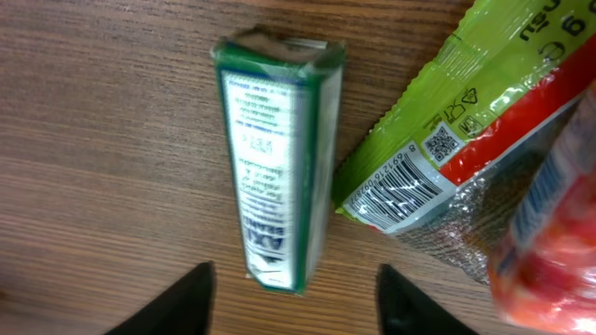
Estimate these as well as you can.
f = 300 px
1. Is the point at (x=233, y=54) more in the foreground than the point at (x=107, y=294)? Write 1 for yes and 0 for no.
1
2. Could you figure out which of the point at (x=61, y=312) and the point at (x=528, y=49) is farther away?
point at (x=61, y=312)
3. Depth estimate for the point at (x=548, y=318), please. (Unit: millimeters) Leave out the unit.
84
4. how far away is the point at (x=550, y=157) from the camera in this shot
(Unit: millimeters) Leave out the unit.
75
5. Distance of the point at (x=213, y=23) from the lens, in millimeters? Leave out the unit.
101
